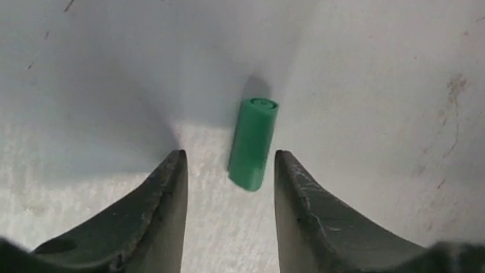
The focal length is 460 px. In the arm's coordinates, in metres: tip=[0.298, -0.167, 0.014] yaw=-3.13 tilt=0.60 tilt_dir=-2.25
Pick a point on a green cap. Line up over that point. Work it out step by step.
Green cap: pixel (258, 113)
Going straight down, the gripper lands at: (220, 148)
Gap right in the picture ≈ 0.011 m
Gap up in the picture ≈ 0.015 m
Picture right, in the arm's axes = (cos(yaw), sin(yaw)) = (cos(-3.13), sin(-3.13)) = (-1.000, -0.012)
Picture up, in the arm's axes = (-sin(yaw), cos(yaw)) = (0.012, -1.000)
Move = gap right × picture right + gap up × picture up = 0.011 × (-1.000, -0.012) + 0.015 × (0.012, -1.000) = (-0.011, -0.015) m
Goal = tip + move = (0.298, -0.167) + (-0.011, -0.015) = (0.287, -0.182) m
Distance to move = √((-0.011)² + (-0.015)²) = 0.019 m
Lined up before the move (within 0.02 m)? 0.019 < 0.02, so yes
